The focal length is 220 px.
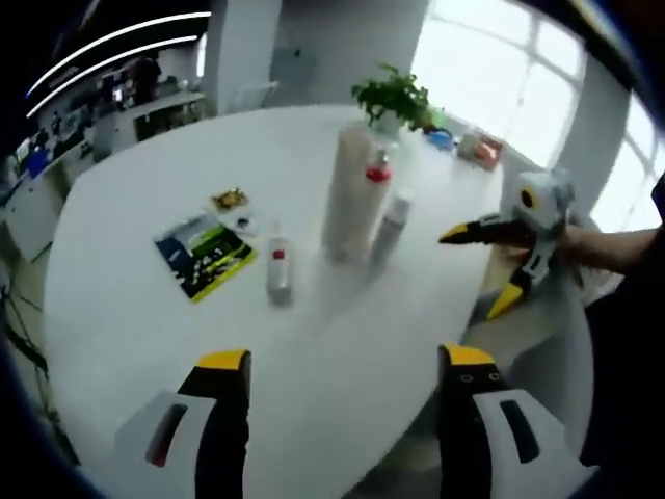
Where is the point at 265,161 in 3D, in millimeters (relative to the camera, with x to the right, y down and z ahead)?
(-184, -222, 513)

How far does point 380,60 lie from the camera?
6.075 ft

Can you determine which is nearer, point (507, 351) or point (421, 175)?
point (507, 351)

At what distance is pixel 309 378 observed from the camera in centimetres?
20.3

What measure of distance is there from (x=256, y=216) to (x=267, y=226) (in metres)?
0.03

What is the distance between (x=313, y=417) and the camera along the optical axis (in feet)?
0.57

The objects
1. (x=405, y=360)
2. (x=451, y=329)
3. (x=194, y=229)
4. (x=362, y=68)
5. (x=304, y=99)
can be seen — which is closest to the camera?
(x=405, y=360)

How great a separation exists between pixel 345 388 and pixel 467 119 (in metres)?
2.48

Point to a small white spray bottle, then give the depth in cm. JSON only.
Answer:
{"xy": [393, 224], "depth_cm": 27.3}

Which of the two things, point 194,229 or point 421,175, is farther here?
point 421,175

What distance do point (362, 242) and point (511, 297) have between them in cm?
23.3

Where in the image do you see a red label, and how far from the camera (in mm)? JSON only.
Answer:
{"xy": [278, 255], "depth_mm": 276}

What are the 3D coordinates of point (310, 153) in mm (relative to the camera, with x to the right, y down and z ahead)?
(-79, -272, 589)

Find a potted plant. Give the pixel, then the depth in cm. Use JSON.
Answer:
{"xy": [393, 98], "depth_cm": 74.8}

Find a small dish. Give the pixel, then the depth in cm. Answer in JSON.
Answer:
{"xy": [230, 198], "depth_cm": 38.5}

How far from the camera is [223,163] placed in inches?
18.94

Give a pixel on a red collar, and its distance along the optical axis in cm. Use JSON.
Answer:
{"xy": [379, 172], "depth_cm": 26.6}

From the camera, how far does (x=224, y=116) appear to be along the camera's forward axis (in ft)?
2.71

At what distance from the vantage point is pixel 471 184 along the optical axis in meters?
0.71

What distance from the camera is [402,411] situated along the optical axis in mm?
187

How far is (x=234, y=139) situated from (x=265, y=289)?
585mm

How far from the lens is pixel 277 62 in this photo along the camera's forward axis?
8.433 ft

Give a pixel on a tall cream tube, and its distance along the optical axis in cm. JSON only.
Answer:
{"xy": [348, 192], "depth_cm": 24.6}
